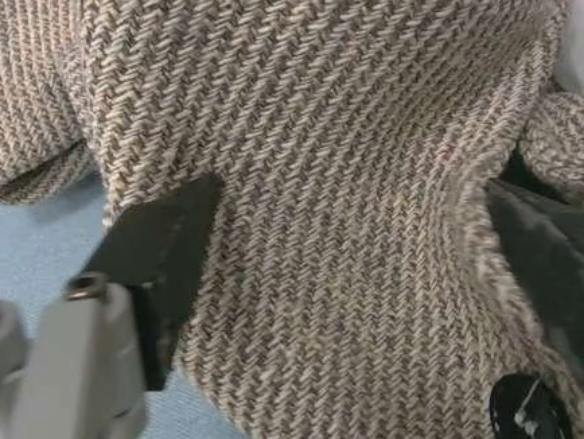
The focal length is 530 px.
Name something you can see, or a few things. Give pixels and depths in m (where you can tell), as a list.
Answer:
- round black button (532, 418)
- knit (347, 224): 0.159 m

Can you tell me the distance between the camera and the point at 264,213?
0.15 meters

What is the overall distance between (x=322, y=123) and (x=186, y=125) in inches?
1.43

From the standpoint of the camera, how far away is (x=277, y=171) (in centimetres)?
14.8

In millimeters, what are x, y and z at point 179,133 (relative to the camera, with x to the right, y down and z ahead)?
(-29, -22, 140)

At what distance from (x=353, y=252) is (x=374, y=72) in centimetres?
5.3

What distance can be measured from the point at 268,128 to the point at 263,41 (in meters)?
0.02

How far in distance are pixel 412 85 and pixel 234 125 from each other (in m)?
0.05

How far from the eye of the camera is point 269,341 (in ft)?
0.49

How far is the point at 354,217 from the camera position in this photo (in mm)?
160

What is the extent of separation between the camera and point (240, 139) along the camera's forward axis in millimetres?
144

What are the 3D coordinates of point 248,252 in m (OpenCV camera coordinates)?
(-0.012, 0.009, 0.148)

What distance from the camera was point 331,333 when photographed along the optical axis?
15.3 cm

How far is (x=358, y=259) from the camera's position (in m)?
0.16

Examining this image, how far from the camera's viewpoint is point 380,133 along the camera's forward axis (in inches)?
6.10
